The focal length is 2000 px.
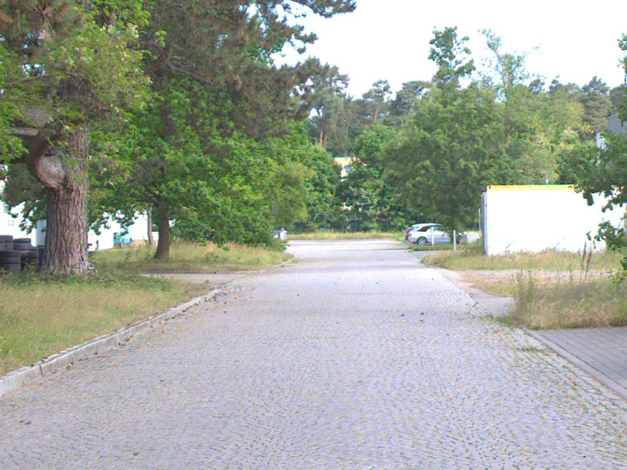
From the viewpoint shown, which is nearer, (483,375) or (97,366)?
(483,375)

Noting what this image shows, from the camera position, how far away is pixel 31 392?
20512 millimetres

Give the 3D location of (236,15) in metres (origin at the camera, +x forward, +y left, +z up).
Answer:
(35.34, 1.36, 3.83)

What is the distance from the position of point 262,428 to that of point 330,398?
270 centimetres

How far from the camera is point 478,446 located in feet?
46.6

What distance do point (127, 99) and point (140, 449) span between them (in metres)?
20.6

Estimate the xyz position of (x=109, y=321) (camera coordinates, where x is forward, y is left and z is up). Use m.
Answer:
(29.74, 3.02, -1.28)

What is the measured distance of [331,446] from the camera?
14.1 m

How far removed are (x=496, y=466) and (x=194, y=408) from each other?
186 inches

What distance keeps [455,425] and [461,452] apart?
1.81 m

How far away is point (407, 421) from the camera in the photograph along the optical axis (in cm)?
1608

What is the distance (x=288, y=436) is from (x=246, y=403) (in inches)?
111

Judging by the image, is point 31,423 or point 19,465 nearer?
point 19,465

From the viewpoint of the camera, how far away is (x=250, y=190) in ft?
241

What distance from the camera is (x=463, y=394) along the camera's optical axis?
18.8m

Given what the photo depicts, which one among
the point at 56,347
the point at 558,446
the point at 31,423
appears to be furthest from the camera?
the point at 56,347

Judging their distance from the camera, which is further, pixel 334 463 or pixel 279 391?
pixel 279 391

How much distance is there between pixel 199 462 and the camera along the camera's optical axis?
44.2 ft

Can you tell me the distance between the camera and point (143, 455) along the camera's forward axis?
45.6ft

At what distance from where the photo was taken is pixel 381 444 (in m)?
14.4

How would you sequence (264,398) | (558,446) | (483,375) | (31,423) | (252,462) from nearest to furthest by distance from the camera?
(252,462) < (558,446) < (31,423) < (264,398) < (483,375)

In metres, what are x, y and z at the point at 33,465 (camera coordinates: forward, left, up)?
(13.68, 1.91, -1.55)

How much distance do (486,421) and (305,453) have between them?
112 inches
